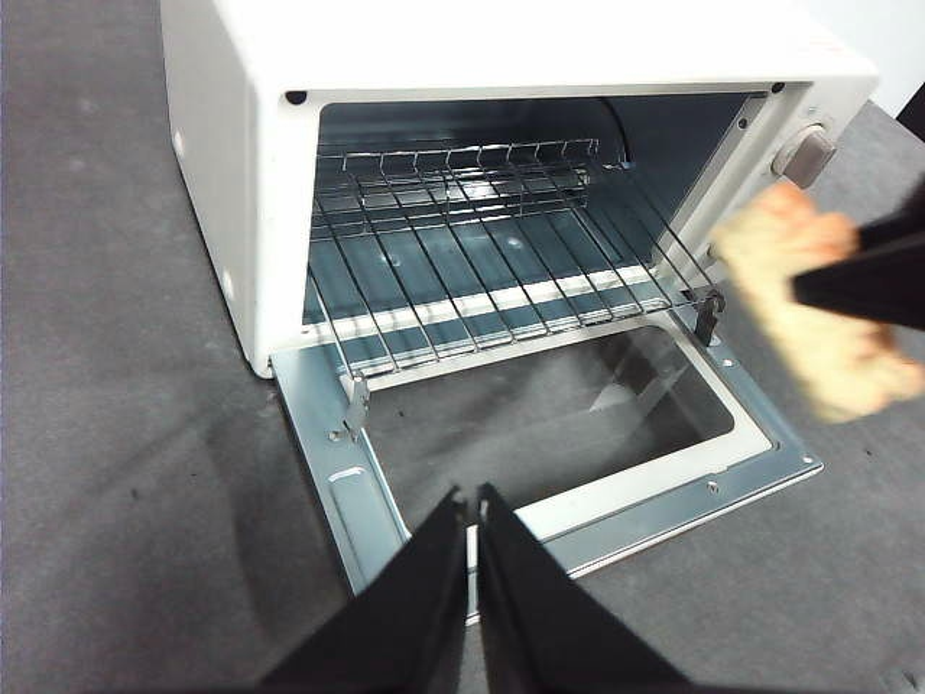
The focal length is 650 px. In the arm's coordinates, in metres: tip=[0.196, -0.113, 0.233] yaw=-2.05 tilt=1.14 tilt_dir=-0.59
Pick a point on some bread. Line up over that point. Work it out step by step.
Bread: pixel (817, 326)
Going straight down, the gripper lands: below the image
Offset right in the image ≈ 0.128 m
Offset up in the image ≈ 0.092 m
Image right, in the arm's axes = (cos(yaw), sin(yaw)) = (cos(-2.05), sin(-2.05)) = (-0.461, -0.887)
Image up, in the arm's axes = (-sin(yaw), cos(yaw)) = (0.887, -0.461)
Move = offset right × image right + offset up × image up = 0.128 × (-0.461, -0.887) + 0.092 × (0.887, -0.461) = (0.023, -0.156) m
Target = tip + move = (0.196, -0.113) + (0.023, -0.156) = (0.219, -0.269) m
Length of the move = √(0.023² + (-0.156)²) = 0.158 m
Lined up before the move (within 0.02 m)? 0.158 ≥ 0.02, so no
